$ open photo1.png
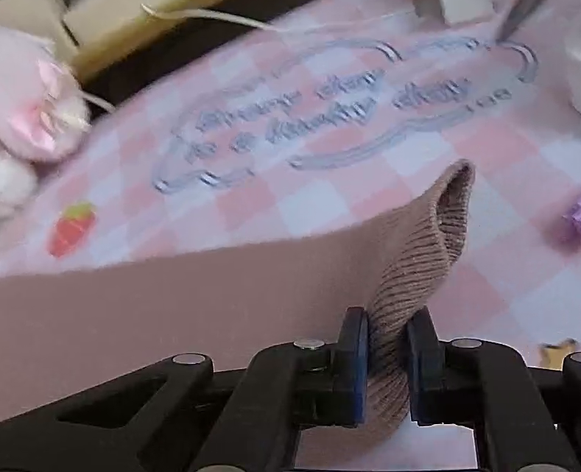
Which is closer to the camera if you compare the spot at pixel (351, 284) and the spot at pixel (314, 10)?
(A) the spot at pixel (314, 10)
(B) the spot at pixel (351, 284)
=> B
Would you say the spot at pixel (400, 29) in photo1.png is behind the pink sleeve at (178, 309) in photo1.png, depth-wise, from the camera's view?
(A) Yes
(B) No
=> A
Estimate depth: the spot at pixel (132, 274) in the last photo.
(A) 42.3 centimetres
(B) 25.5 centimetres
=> B
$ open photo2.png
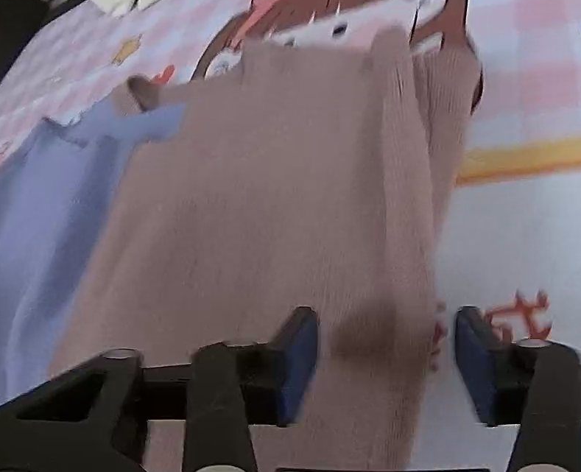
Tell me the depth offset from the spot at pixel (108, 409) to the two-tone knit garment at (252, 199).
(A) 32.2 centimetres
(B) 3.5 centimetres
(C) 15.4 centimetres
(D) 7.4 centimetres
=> C
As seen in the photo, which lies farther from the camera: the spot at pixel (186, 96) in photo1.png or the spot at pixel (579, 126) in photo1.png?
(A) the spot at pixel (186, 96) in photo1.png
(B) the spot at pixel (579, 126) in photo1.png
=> A
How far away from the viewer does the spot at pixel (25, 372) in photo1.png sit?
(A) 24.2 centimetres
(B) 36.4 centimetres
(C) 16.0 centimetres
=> A
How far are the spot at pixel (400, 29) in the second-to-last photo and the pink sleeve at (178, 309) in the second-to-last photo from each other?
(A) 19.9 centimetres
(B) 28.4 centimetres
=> A
